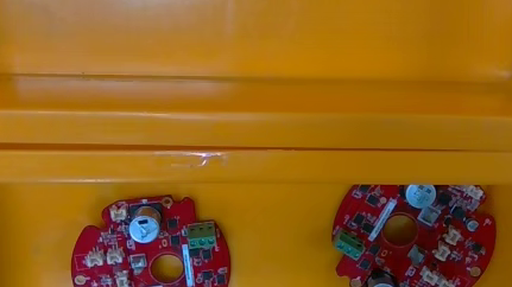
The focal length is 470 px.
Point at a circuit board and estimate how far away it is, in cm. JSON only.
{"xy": [125, 268], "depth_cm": 27.6}
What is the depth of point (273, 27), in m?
0.248
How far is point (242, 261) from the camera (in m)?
0.287
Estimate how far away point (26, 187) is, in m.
0.272
